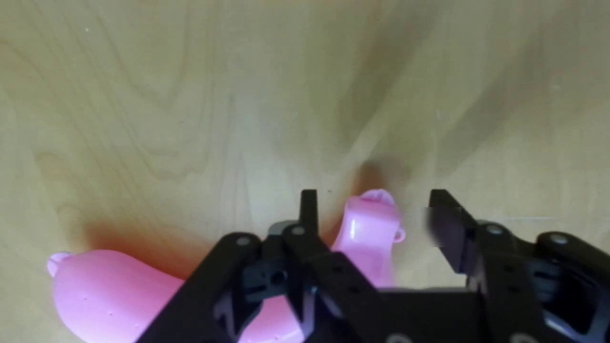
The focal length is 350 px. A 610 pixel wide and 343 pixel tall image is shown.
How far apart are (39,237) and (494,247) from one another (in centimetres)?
24.9

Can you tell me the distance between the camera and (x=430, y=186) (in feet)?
0.64

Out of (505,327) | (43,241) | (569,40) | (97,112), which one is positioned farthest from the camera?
(43,241)

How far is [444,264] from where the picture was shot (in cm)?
21.4

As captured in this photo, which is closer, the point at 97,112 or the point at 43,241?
the point at 97,112

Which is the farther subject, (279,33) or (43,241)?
(43,241)

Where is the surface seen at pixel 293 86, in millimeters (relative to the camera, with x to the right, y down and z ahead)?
(-7, -44, 176)

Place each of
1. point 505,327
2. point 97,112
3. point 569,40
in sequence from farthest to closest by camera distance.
1. point 97,112
2. point 569,40
3. point 505,327

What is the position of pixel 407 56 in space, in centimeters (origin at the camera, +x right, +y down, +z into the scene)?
(4.8, -5.6, 16.9)

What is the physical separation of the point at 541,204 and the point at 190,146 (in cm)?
19.8

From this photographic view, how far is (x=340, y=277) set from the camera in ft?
0.30

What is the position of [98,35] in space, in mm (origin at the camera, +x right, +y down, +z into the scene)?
(-101, -67, 169)

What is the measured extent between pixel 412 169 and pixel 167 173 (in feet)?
0.45

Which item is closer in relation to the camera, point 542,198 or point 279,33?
point 279,33

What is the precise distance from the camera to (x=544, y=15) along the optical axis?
16.0 cm

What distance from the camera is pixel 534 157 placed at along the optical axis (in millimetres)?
186

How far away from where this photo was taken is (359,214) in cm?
16.6

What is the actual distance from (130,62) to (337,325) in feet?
0.53

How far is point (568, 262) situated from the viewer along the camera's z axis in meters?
0.11

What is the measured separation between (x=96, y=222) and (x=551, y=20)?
0.865 ft

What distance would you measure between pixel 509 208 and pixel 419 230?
0.05 meters

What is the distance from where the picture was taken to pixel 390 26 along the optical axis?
0.538ft

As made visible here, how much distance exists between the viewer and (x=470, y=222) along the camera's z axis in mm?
131
